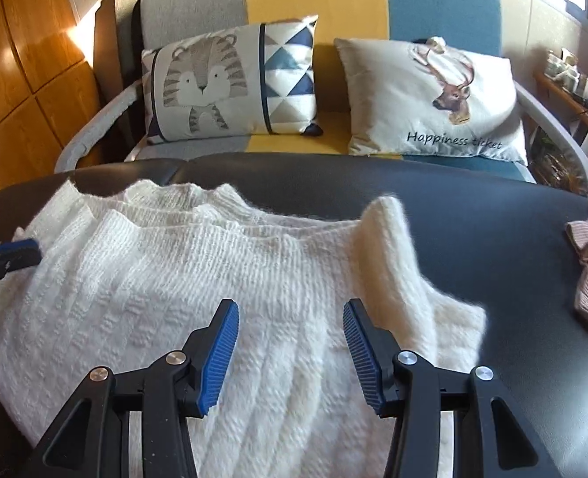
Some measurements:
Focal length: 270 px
In the real scene, the spot at (305, 21) and the spot at (251, 433) are separated by 75 cm, point to point.
In this image, the depth of the spot at (164, 246) is roughly 18 cm.
The estimated depth of the spot at (305, 21) from the camera is 50 cm.
The spot at (228, 443) sits 11 cm from the camera.
In this image, the depth of the spot at (183, 324) is roughly 14 cm.
